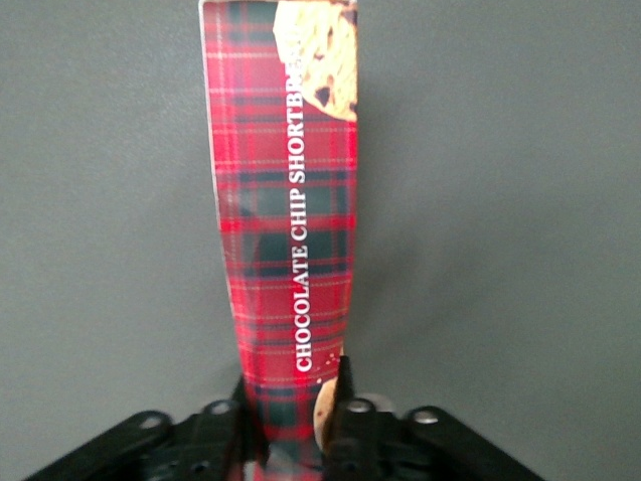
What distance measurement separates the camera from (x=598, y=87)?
0.623 feet

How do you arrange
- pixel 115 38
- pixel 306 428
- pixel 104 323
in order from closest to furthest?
pixel 306 428 → pixel 115 38 → pixel 104 323

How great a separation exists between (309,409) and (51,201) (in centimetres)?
16.9

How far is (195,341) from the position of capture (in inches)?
8.33

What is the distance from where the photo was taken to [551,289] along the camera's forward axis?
0.210 meters

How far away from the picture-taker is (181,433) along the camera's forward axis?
11.1 cm

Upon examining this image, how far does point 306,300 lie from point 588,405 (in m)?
0.216

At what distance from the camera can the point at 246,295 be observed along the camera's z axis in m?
0.105

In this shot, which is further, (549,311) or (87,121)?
(549,311)

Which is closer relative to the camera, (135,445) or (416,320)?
(135,445)

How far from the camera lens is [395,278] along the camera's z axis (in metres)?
0.207

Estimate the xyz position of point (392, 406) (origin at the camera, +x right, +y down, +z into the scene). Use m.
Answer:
(0.042, 0.095, 0.222)

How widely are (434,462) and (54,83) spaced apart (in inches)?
8.65

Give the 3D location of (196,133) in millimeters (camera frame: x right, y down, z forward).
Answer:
(-60, -52, 191)

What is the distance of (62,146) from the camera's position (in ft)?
0.625

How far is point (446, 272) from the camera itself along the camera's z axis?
0.679ft

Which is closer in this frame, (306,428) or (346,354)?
(306,428)

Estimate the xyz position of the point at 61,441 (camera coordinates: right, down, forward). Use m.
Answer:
(-0.148, 0.115, 0.222)

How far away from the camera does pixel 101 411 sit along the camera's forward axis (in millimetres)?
219

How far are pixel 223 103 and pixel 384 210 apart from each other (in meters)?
0.123

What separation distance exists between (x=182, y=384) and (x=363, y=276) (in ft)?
0.387

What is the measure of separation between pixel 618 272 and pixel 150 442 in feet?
0.774

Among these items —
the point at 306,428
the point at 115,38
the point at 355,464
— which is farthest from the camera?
the point at 115,38
